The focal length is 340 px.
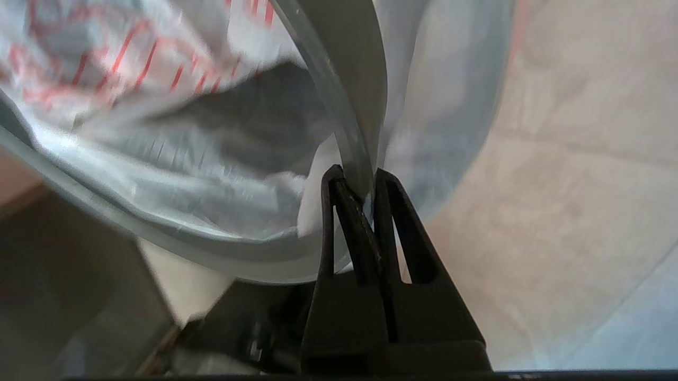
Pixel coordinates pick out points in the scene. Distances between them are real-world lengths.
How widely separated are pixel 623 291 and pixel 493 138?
29.7 centimetres

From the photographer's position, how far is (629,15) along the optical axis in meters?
0.292

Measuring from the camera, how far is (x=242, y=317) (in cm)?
50.3

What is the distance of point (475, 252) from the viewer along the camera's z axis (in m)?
0.513

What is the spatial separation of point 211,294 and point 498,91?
836 mm

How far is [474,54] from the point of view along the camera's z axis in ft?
1.122

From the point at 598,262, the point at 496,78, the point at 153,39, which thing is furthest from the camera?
the point at 598,262

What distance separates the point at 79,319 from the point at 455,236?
904 mm

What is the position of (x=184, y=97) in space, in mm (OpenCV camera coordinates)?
(-101, -60, 218)

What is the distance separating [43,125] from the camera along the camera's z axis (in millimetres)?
193

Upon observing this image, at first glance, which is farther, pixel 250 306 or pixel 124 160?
pixel 250 306

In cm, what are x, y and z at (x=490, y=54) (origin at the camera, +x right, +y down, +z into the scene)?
(14.9, -13.8, 34.1)

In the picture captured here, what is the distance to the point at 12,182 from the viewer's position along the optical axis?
0.527 m

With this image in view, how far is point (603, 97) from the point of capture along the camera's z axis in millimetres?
336

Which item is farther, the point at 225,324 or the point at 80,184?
the point at 225,324

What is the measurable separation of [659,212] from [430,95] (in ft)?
0.965

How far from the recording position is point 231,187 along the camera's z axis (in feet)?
0.718
